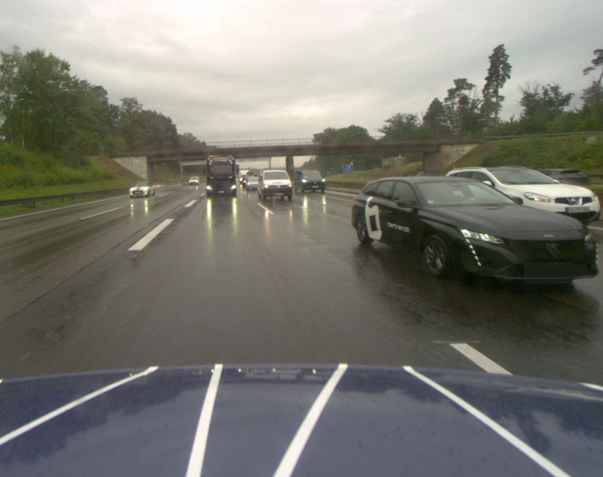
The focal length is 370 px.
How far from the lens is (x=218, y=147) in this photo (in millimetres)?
57402

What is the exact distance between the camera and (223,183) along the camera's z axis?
1142 inches

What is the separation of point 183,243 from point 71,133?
3551 cm

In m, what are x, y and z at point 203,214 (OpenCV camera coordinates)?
(-4.40, -1.05, 15.98)

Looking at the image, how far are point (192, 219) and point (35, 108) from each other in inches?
1376

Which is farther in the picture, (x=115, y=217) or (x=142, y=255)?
(x=115, y=217)

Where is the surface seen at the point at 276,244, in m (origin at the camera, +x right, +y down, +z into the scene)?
(-0.67, 0.12, 9.12)

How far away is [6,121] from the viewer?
2921 centimetres

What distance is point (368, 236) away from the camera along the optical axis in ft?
26.6

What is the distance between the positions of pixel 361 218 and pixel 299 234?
252 cm

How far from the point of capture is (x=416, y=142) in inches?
2487

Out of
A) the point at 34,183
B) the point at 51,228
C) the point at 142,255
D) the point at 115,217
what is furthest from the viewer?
the point at 34,183

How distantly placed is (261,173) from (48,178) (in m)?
17.2

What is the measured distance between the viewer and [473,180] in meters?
12.0

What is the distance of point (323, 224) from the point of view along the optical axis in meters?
12.1

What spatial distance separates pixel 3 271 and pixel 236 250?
4698 millimetres

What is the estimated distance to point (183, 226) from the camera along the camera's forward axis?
1182 cm

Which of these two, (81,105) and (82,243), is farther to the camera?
(81,105)

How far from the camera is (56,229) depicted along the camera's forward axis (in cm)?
1138

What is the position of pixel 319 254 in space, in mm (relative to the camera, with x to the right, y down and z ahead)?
(293, 292, 7982)

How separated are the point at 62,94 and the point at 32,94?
4.62 metres

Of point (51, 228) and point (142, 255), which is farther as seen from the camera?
point (51, 228)

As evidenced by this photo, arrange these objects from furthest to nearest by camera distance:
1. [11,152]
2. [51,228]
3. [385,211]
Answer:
[11,152] > [51,228] > [385,211]
